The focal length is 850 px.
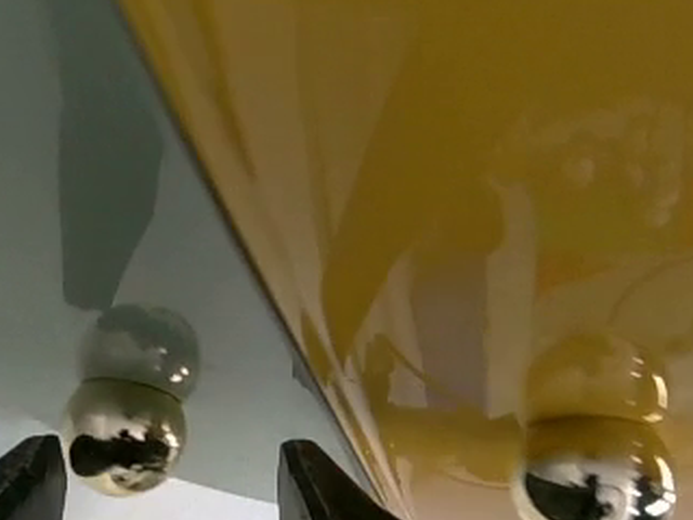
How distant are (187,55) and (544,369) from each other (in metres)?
0.06

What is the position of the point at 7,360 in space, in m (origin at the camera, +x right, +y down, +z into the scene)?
(-0.052, 0.015, 0.125)

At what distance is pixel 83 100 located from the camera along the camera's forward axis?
7.4 centimetres

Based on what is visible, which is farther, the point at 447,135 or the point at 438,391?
the point at 438,391

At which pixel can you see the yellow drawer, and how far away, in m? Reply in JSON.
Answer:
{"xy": [497, 113], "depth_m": 0.072}

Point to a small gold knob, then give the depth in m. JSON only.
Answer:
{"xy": [124, 434], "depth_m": 0.123}

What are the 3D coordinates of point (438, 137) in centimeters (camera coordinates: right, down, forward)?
(0.7, -1.0, 7.5)

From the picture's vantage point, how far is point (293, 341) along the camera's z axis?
111mm

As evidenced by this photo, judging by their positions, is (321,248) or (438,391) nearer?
(321,248)

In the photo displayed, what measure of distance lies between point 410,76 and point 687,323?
47 millimetres

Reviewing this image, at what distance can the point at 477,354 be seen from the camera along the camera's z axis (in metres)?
0.11

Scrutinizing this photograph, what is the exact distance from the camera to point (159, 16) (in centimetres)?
6.6

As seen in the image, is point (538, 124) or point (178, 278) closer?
point (538, 124)

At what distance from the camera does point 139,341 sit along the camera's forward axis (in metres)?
0.11

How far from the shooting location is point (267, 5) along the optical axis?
2.53 inches

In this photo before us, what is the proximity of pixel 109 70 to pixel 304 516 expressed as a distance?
0.07 m

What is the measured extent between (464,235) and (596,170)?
1.4 centimetres

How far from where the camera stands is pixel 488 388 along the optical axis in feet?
0.38

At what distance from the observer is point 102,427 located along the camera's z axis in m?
0.12
